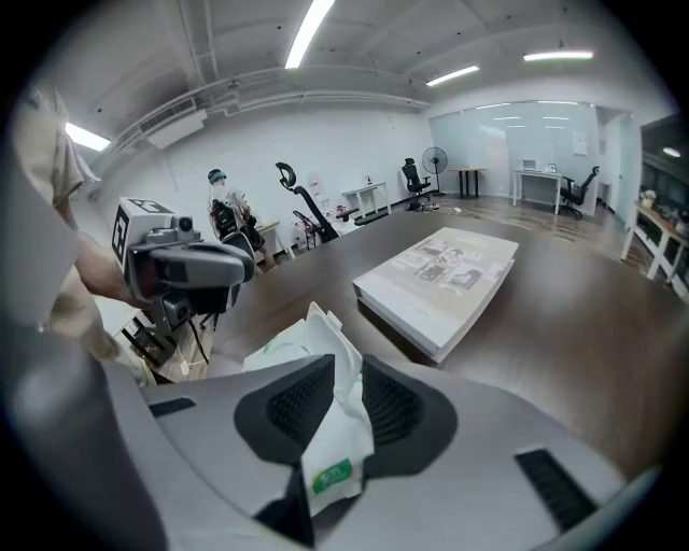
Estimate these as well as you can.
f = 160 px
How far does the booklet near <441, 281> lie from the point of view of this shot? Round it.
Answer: Its depth is about 21 centimeters.
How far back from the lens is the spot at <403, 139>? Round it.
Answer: About 350 centimeters.
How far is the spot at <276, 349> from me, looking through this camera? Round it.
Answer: It's 18 centimeters away.
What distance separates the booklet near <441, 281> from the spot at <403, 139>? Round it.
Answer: About 514 centimeters.
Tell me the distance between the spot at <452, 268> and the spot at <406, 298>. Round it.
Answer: ~10 centimeters
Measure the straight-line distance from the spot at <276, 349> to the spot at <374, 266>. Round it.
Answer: Close to 27 centimeters.
